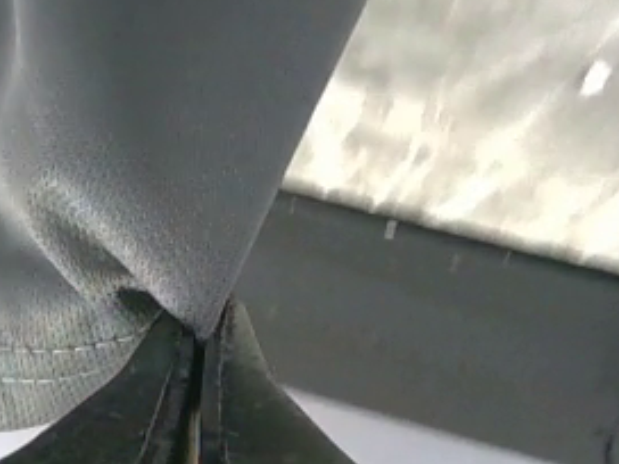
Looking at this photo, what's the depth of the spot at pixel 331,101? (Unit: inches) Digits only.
11.8

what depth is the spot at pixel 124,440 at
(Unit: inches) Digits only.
3.4

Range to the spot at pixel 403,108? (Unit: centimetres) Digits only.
29.6

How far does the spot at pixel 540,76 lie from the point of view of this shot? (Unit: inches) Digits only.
10.9

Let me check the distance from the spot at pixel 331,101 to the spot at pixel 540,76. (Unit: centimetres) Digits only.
6.7

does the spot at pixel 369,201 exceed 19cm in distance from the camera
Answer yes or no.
Yes

